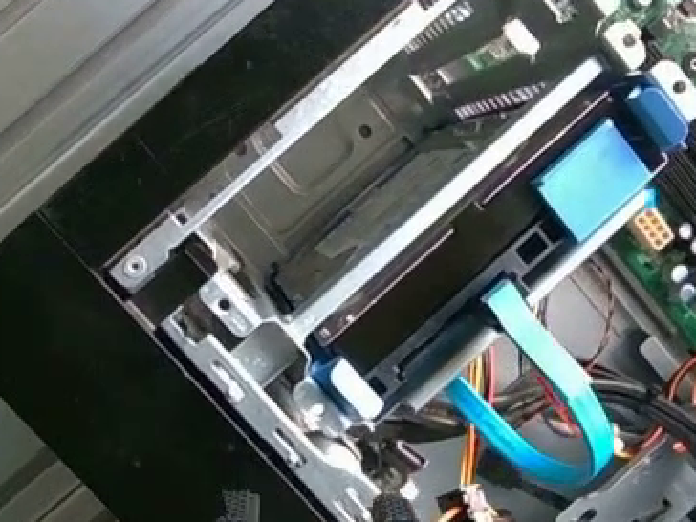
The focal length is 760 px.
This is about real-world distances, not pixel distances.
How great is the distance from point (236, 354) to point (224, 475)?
34 mm

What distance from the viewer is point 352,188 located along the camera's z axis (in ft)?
1.14

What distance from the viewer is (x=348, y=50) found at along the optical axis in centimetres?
17.2

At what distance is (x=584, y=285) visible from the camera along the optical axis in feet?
1.21

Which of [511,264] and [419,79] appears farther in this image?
[419,79]

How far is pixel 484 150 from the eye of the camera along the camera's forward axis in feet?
0.65

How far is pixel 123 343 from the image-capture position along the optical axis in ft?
0.55

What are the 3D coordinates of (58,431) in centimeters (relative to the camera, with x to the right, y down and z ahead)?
(-6.6, 3.9, 16.7)

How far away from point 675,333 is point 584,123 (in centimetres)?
21.0

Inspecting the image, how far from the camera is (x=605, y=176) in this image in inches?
7.90

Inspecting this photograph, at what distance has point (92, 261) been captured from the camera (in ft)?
0.54

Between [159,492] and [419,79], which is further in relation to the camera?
[419,79]

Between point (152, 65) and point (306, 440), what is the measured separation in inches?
8.32

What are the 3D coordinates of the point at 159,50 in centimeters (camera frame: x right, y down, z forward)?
(-8.5, -9.5, 33.0)

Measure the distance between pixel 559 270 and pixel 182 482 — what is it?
0.11m

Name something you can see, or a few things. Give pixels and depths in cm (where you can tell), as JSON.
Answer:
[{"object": "disk", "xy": [490, 268], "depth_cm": 20.2}, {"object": "blue ribbon cable", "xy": [595, 429]}]

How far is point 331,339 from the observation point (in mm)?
197

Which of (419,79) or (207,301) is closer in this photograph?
(207,301)
